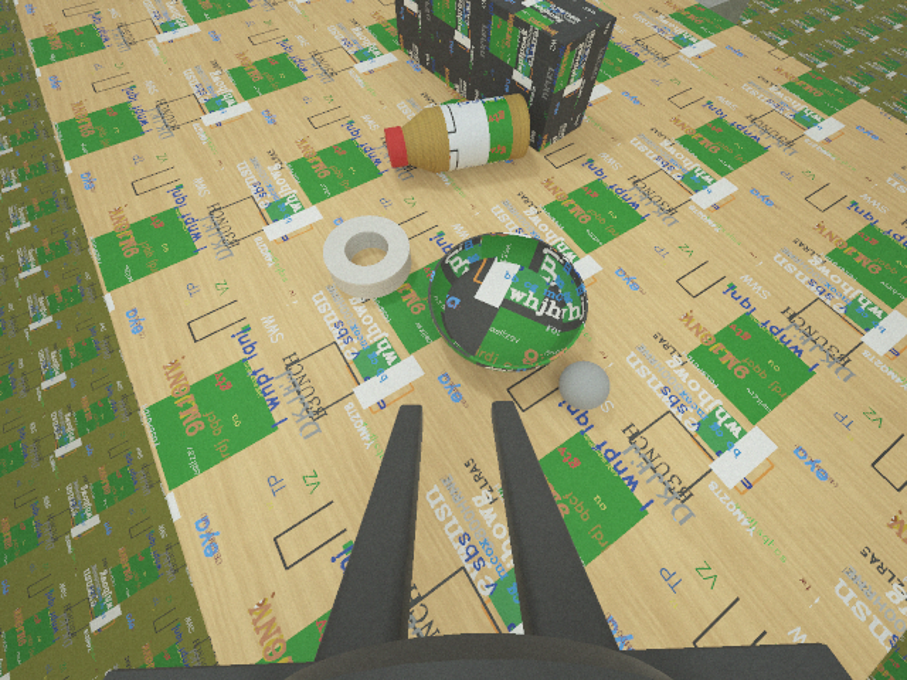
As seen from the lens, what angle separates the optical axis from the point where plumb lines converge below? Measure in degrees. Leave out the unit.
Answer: 26
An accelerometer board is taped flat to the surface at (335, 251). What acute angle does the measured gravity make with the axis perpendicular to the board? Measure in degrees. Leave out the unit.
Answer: 0
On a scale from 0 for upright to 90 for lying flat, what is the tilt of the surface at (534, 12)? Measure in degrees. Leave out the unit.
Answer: 90
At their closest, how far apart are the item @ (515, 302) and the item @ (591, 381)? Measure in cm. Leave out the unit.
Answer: 0.8
